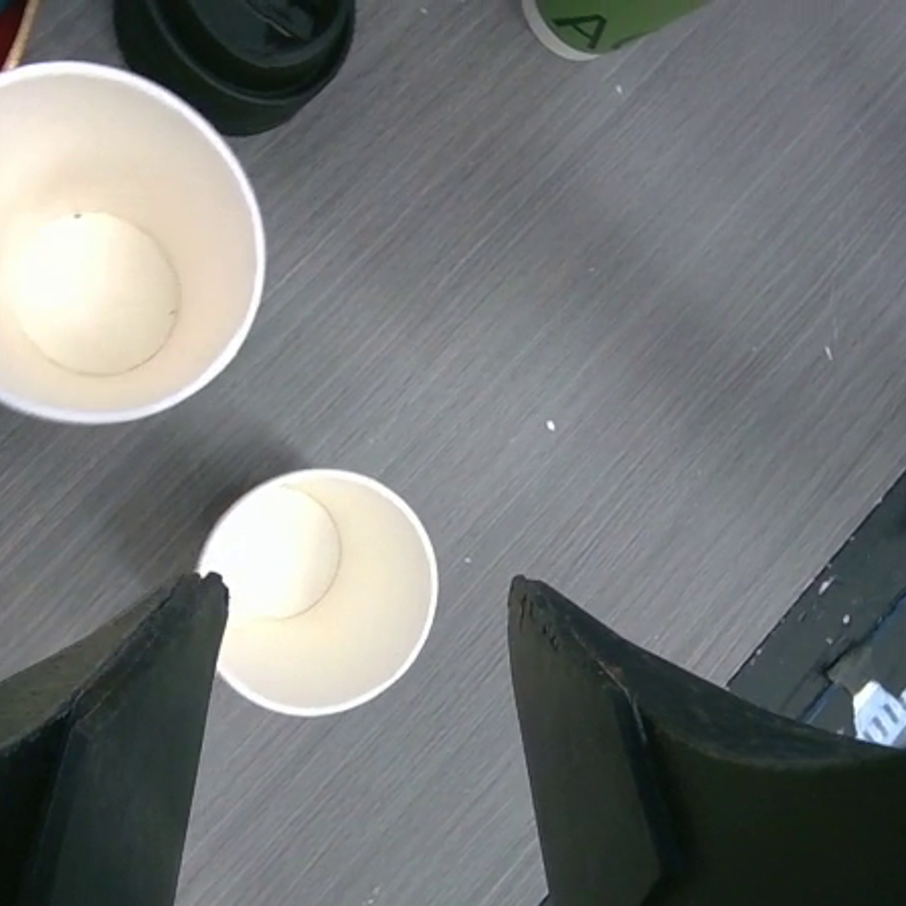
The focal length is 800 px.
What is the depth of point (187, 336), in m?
0.270
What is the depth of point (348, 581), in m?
0.356
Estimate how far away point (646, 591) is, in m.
0.433
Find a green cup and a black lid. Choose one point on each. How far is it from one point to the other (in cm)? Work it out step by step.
Green cup: at (575, 29), depth ≈ 36.0 cm
Black lid: at (247, 61), depth ≈ 28.8 cm
Difference across the image ≈ 14.8 cm
Depth difference = 36.0 - 28.8 = 7.2 cm
Distance = sqrt(difference across the image^2 + depth difference^2) = sqrt(14.8^2 + 7.2^2) = 16.5 cm
